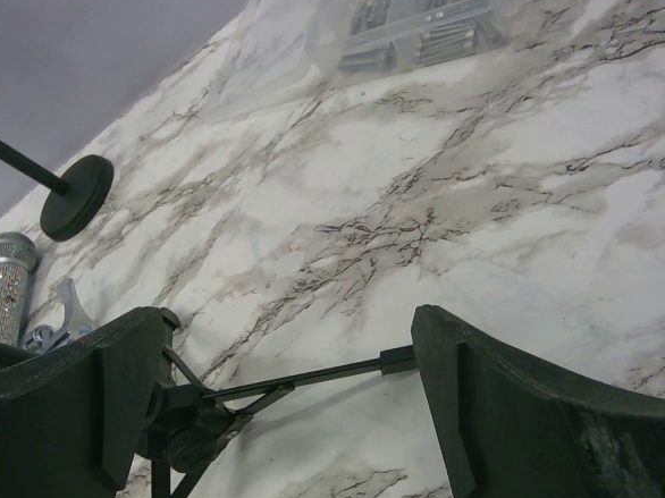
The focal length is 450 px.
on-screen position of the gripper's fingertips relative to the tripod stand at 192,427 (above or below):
Above.
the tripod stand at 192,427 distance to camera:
20.4 cm.
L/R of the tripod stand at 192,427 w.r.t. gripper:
Left.
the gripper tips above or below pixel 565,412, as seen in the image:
Above.
